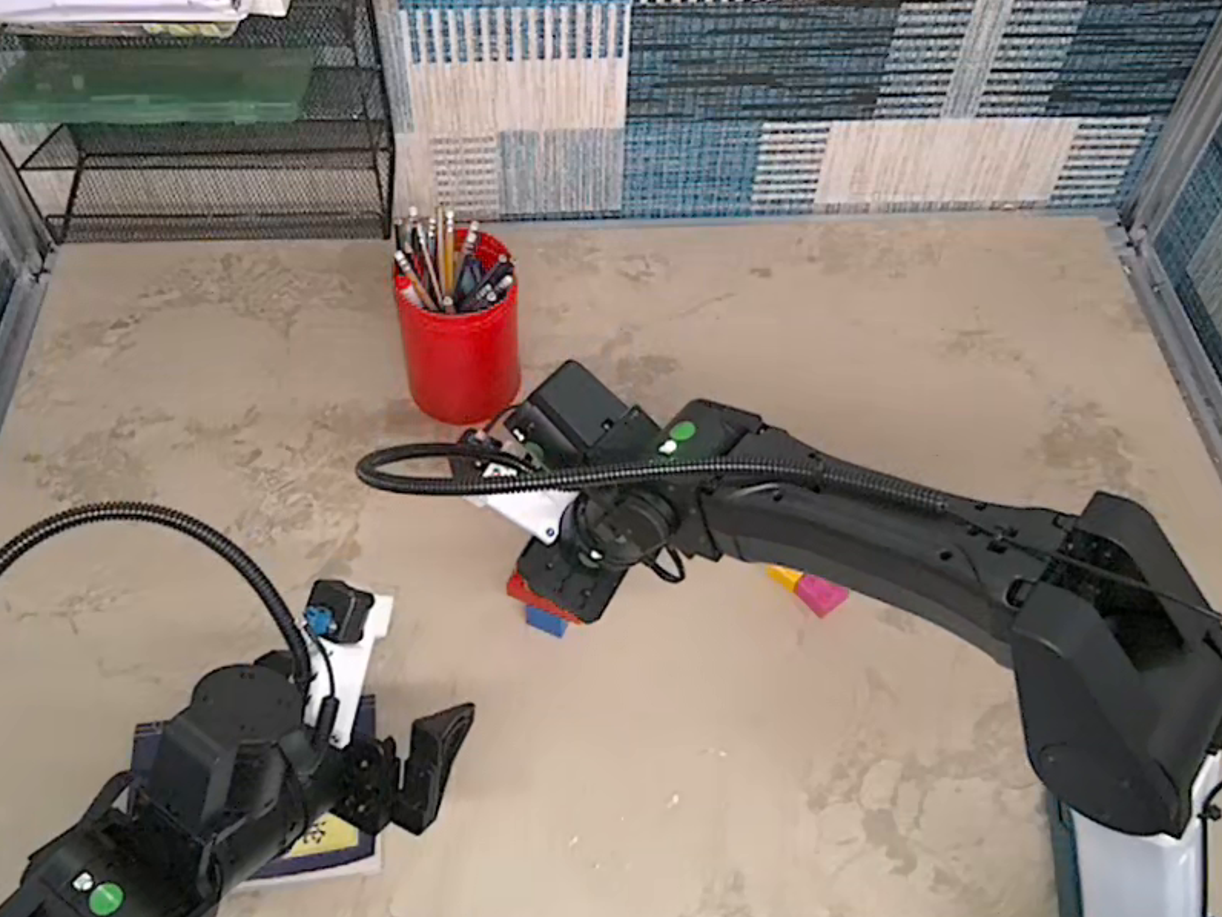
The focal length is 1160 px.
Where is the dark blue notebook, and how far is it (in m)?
(333, 839), 0.829 m
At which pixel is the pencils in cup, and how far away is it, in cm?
(442, 264), 102.5 cm
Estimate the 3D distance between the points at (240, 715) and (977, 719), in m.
0.586
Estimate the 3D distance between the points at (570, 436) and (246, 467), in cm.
44.9
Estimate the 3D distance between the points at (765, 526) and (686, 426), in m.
0.087
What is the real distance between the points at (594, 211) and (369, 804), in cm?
72.8
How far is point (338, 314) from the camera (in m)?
1.168
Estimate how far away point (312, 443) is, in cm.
106.8
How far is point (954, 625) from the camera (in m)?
0.547
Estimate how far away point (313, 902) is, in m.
0.824
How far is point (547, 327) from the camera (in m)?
1.154
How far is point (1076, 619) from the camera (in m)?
0.492
